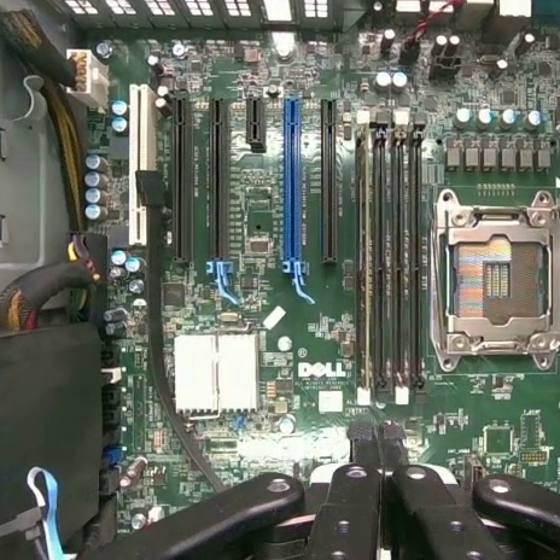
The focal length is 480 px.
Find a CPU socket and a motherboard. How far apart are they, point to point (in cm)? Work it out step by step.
CPU socket: pixel (496, 255), depth ≈ 26.9 cm
Motherboard: pixel (383, 258), depth ≈ 26.8 cm
Difference across the image ≈ 6.5 cm
Depth difference = 26.9 - 26.8 = 0.1 cm
Distance = √(difference across the image² + depth difference²) = √(6.5² + 0.1²) = 6.5 cm
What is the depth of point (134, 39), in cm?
26.5
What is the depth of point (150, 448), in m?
0.265
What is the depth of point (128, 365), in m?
0.265
